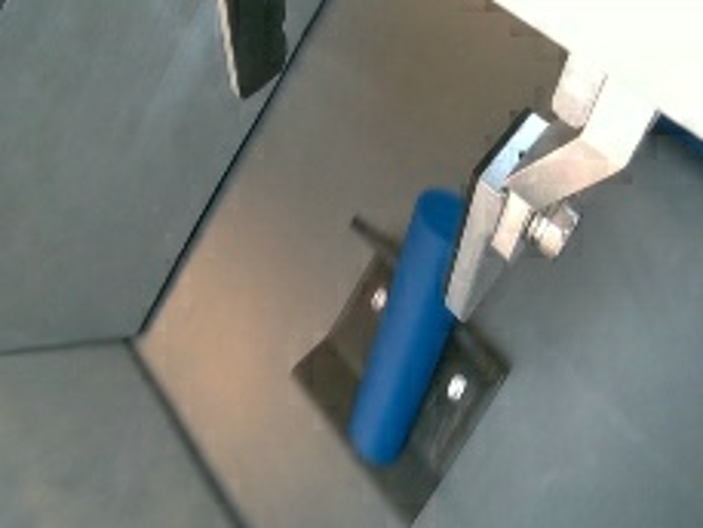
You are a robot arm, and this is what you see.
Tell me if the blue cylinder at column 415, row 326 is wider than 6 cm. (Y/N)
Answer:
N
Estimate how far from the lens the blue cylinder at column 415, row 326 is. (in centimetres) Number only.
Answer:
27.1
